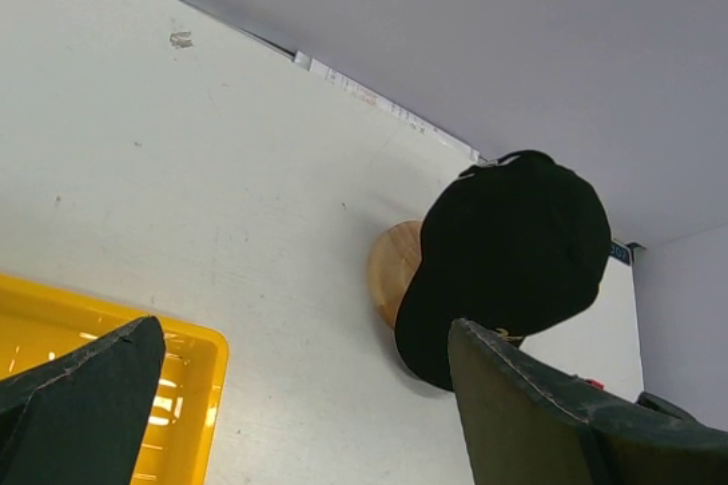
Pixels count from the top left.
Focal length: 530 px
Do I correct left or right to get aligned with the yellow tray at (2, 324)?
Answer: For the yellow tray at (2, 324), it's left.
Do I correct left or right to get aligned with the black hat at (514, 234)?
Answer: For the black hat at (514, 234), it's right.
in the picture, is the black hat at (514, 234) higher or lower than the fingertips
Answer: The black hat at (514, 234) is higher in the picture.
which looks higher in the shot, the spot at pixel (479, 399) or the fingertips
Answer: The fingertips are higher in the shot.
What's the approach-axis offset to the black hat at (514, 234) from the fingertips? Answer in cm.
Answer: About 23.5 cm.
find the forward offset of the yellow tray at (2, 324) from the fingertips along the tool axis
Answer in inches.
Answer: It's 6.0 in.
